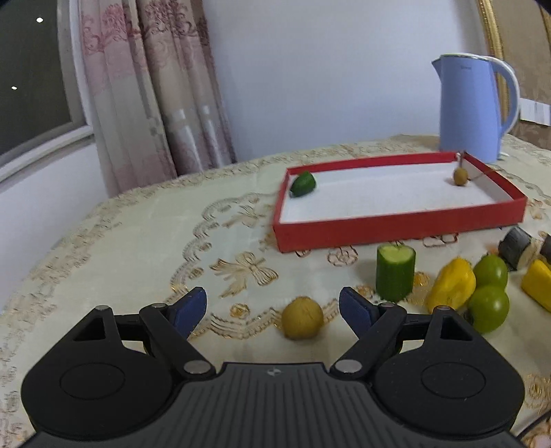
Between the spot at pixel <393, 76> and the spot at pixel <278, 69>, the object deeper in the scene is the spot at pixel <278, 69>.
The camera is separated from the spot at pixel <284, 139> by 123.6 cm.
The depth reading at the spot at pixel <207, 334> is 19.4 cm.
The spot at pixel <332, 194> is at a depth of 36.9 cm.
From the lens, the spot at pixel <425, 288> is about 18.7 cm away.
